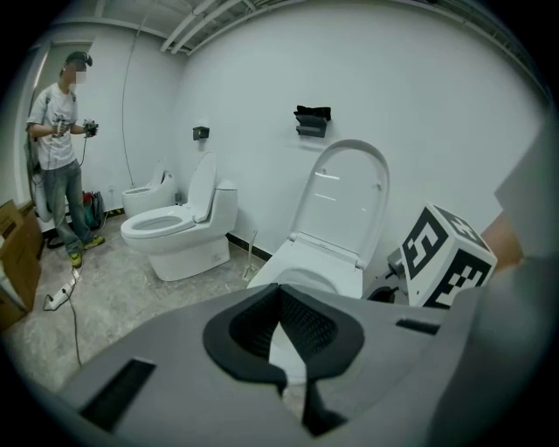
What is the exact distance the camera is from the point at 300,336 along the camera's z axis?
75 millimetres

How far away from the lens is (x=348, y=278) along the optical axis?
461 millimetres

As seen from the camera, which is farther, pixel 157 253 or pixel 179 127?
pixel 179 127

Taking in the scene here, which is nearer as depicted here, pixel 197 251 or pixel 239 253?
pixel 197 251

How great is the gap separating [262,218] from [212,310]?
99.1 centimetres

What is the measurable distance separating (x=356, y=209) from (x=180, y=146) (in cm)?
217.3

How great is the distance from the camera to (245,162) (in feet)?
3.284

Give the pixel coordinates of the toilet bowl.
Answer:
[301,270]

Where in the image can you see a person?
(58, 148)

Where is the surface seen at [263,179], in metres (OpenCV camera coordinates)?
(-0.103, -0.311, 0.961)

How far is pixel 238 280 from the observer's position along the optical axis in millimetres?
880

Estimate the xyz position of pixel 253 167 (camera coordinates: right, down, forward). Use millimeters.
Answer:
(-181, -418, 975)

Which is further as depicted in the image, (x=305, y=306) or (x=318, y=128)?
(x=318, y=128)

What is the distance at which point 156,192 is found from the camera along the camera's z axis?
1110mm

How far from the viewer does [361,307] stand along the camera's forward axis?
0.204 ft

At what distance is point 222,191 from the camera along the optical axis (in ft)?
2.477

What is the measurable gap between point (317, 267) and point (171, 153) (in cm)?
247.3

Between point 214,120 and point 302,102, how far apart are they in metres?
0.908

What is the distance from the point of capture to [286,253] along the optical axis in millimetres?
540
